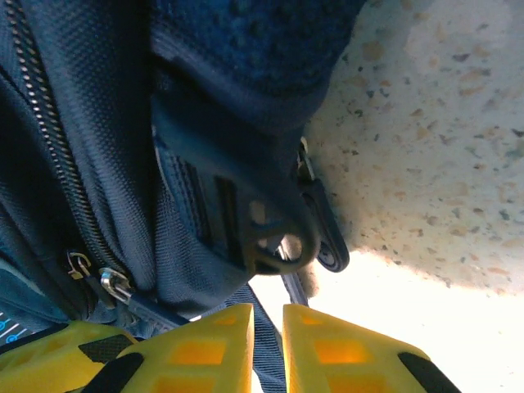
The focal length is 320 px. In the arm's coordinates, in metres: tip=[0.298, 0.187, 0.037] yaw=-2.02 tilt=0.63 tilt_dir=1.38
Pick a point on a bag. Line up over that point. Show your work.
Bag: pixel (153, 118)
Spot straight below the gripper: (312, 261)
Error right in the image ≈ -0.021 m
Error up in the image ≈ 0.059 m
Image right, in the arm's axes = (cos(yaw), sin(yaw)) = (cos(-2.02), sin(-2.02)) = (-0.434, -0.901)
Image up, in the arm's axes = (-sin(yaw), cos(yaw)) = (0.901, -0.434)
Move = error right × image right + error up × image up = -0.021 × (-0.434, -0.901) + 0.059 × (0.901, -0.434) = (0.062, -0.007) m
New position = tip + move = (0.298, 0.187) + (0.062, -0.007) = (0.360, 0.180) m
Distance to move = √(0.062² + (-0.007)²) = 0.062 m
Lined up before the move (within 0.02 m)? 0.062 ≥ 0.02, so no
